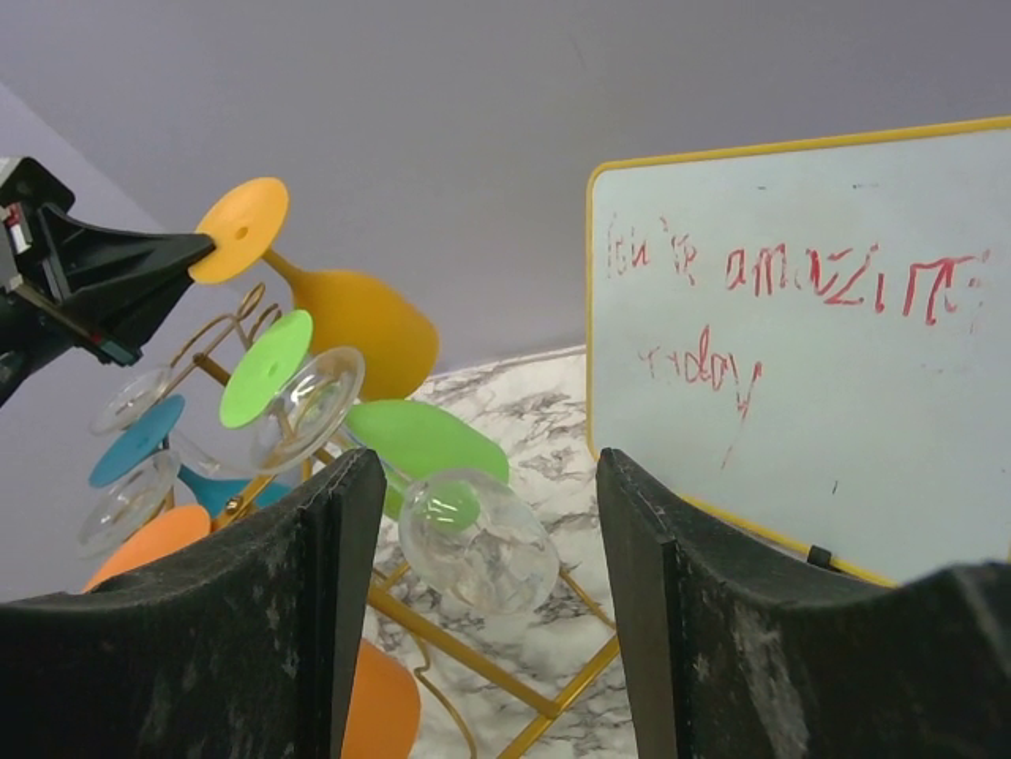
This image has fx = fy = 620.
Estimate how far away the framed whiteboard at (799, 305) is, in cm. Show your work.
Real size ≈ 27.3 cm
Edges: (799, 143), (799, 543)
Apparent size = 543 − 143 = 400 px
Distance = focal length × real size / apparent size = 620 × 27.3 / 400 = 42.3 cm
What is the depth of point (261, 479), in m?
0.276
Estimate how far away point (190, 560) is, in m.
0.082
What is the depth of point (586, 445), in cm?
61.9
